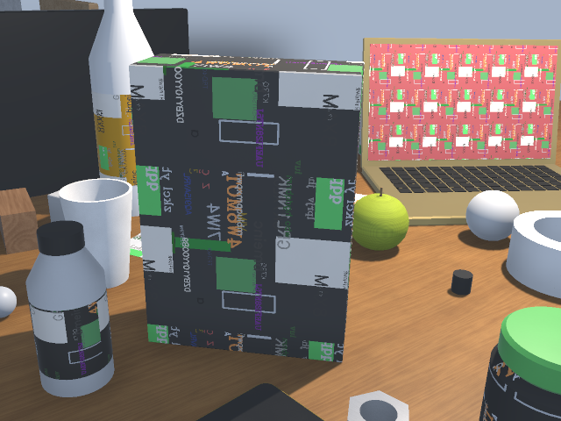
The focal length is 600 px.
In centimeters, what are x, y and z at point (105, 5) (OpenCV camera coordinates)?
(-19.6, -23.0, 67.0)

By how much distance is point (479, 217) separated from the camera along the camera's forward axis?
66.4cm

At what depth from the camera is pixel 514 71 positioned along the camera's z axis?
0.910m

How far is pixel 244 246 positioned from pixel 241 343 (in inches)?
3.34

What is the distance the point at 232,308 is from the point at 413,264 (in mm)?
243

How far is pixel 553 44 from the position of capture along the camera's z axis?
910mm

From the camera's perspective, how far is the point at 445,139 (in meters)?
0.915

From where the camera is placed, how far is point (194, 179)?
0.428 m

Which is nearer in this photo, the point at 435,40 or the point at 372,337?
the point at 372,337

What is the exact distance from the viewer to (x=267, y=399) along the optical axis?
0.412 meters

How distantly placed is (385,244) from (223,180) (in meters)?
0.265

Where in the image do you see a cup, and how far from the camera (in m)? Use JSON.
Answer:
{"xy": [102, 222], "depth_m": 0.535}

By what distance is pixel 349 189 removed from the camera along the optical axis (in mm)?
413

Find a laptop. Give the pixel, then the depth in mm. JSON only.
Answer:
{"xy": [461, 123], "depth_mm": 913}

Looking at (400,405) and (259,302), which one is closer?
(400,405)

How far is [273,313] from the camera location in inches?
18.07

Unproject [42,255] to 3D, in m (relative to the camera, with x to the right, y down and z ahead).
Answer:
(-0.159, 0.030, 0.399)

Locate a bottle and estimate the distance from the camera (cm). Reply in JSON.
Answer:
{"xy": [69, 312], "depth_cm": 39.9}

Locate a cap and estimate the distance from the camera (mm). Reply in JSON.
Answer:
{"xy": [461, 281], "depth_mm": 565}

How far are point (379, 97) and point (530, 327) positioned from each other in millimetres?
647
